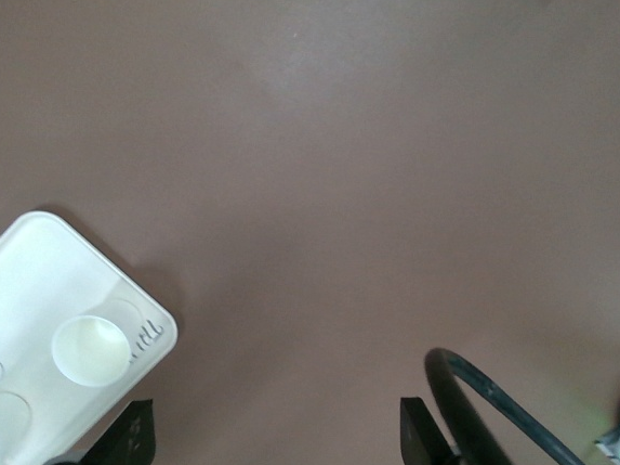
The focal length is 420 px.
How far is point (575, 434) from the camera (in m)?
0.60
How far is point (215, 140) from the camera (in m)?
0.46
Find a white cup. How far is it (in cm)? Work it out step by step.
Pixel: (91, 348)
Edge pixels: (58, 367), (139, 327)
Size in the image = √((139 - 58)² + (367 - 327)²) = 90 px
Actual size ≈ 9.6 cm
Distance = focal length × actual size / size in the image = 420 × 9.6 / 90 = 44.8 cm
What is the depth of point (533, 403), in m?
0.58
